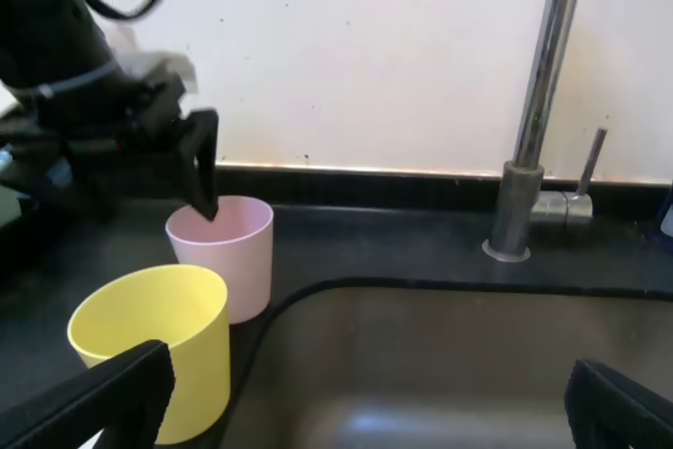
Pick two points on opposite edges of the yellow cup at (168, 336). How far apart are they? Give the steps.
Physical size: about 9.9 cm
Edges: (116, 279), (227, 402)
Size in pixels = sqrt((227 - 116)^2 + (402 - 279)^2) = 166 px
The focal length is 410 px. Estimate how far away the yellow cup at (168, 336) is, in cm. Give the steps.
Distance = focal length * physical size / size in pixels = 410 * 9.9 / 166 = 24.5 cm
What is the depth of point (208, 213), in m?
0.31
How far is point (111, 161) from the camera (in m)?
0.24
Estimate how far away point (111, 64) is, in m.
0.24
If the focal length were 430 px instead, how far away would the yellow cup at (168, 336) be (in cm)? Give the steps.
Distance = focal length * physical size / size in pixels = 430 * 9.9 / 166 = 25.6 cm
